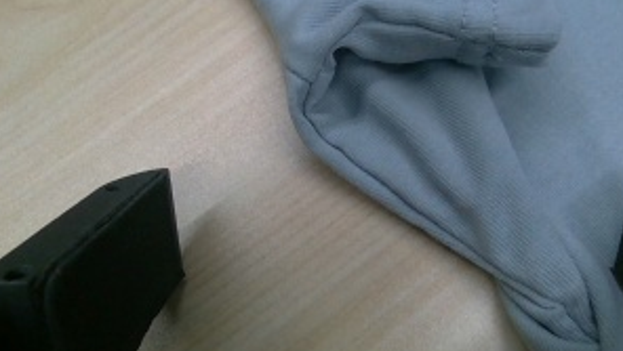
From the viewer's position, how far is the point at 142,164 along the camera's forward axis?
0.358ft

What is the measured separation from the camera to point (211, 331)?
0.317 ft

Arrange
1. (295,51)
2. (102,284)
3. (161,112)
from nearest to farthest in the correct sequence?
(102,284) → (295,51) → (161,112)

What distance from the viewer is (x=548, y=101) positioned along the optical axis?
94 millimetres

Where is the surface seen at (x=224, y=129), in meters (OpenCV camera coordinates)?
(-0.020, -0.011, 0.110)

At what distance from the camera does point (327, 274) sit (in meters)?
0.098

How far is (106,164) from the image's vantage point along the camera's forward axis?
110 millimetres

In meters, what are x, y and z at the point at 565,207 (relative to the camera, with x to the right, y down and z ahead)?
(0.051, 0.006, 0.087)

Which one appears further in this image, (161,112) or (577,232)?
(161,112)

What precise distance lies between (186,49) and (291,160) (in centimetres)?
4.1

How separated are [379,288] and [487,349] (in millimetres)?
25

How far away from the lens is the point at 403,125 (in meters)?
0.089

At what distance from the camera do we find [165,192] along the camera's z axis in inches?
3.32

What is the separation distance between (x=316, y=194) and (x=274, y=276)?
20mm

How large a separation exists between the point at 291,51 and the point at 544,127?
0.055m

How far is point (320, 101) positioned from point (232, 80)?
3.0cm

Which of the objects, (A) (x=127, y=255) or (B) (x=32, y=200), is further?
(B) (x=32, y=200)

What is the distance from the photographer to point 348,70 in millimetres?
94

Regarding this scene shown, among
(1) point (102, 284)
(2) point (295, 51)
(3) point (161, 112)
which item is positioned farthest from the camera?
(3) point (161, 112)

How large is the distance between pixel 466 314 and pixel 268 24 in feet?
0.268

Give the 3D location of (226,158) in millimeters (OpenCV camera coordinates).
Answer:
(-19, -4, 107)

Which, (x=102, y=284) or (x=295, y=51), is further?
(x=295, y=51)

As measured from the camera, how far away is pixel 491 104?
0.289 feet
